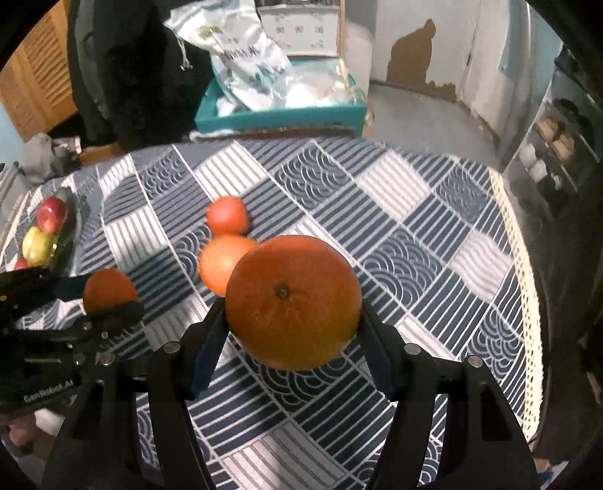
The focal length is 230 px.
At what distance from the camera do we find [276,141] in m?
0.284

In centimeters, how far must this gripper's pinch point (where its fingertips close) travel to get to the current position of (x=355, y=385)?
10.8

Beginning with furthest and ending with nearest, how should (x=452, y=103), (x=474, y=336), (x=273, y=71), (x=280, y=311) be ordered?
(x=452, y=103) > (x=273, y=71) > (x=474, y=336) > (x=280, y=311)

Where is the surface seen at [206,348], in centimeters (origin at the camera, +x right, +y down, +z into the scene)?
(-3.2, 4.0, 7.8)

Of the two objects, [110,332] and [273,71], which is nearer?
[110,332]

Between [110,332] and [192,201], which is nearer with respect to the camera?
[110,332]

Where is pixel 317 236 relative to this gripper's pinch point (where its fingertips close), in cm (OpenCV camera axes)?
(2.6, -4.4, 11.6)

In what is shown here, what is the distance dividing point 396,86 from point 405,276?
1.575m

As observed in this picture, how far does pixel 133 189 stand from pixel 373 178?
0.327 metres

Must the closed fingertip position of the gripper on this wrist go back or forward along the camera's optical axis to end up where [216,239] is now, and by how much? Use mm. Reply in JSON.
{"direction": "forward", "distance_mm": 60}

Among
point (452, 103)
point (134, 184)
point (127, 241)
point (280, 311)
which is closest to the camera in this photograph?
point (280, 311)

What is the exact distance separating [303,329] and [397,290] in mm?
162

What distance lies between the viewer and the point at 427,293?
20.2 centimetres

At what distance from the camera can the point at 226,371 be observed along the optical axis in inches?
7.05

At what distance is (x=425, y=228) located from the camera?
0.778 feet

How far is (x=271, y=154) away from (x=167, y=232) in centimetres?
16.1

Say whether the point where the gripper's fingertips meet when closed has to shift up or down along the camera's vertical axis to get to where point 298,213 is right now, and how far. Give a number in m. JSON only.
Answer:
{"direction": "up", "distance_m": 0.070}

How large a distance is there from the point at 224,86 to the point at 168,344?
53.5 cm

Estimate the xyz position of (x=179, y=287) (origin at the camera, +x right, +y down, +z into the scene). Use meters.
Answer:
(-0.118, 0.045, 0.222)

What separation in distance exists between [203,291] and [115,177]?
10.15 inches

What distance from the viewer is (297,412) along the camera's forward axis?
0.156 metres

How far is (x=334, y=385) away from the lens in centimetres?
17.0

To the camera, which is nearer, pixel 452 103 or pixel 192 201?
pixel 192 201

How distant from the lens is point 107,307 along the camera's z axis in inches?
4.32

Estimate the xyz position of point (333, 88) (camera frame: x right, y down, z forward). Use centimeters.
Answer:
(8.7, -31.9, 39.5)

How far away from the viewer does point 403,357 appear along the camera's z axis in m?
0.067

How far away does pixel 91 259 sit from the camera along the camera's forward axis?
21.5cm
